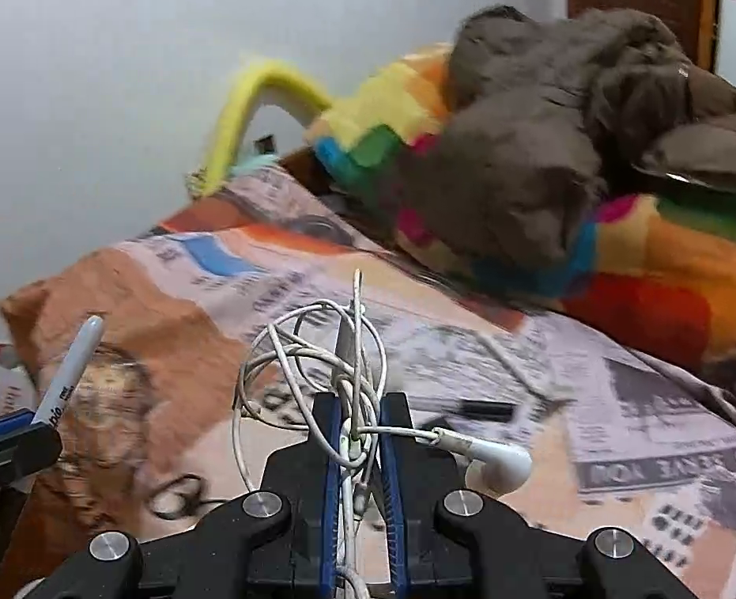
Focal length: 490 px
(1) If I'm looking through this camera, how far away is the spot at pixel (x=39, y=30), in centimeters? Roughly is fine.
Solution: around 81 cm
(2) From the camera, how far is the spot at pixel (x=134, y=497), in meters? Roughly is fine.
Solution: around 0.39 m
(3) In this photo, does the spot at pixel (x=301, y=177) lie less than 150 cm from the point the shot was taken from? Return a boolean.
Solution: true
